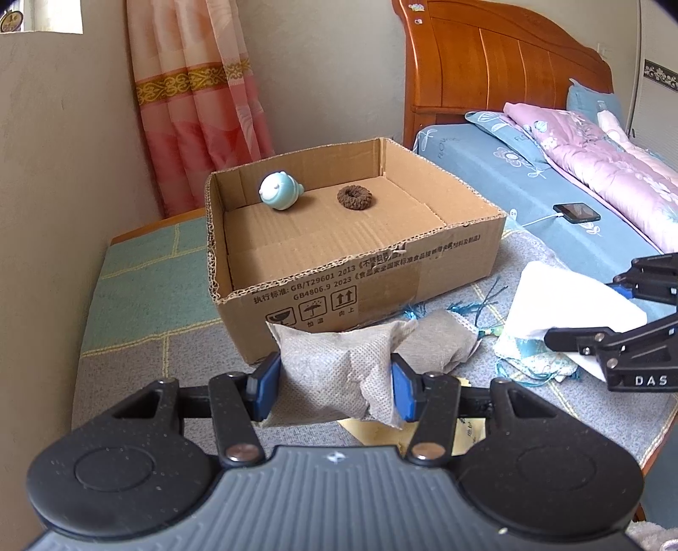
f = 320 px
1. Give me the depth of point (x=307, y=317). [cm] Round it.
23 cm.
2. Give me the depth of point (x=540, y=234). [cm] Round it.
66 cm.
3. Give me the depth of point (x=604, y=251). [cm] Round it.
51 cm.
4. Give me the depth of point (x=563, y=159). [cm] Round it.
75 cm.
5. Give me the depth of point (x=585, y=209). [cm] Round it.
63 cm.
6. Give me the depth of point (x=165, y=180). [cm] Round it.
70 cm.
